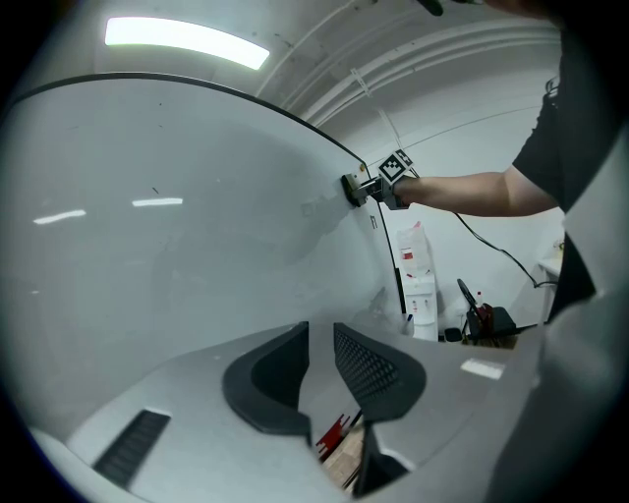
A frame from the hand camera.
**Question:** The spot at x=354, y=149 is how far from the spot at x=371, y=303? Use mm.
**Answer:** 1892 mm.

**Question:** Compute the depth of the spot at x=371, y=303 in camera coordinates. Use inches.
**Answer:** 18.2 in.

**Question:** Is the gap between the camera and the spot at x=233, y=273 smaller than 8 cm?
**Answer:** Nope.

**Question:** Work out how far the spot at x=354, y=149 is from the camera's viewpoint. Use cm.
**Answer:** 164.1 cm.

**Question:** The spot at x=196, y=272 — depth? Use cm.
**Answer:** 15.0 cm.

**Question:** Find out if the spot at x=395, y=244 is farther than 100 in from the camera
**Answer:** Nope.

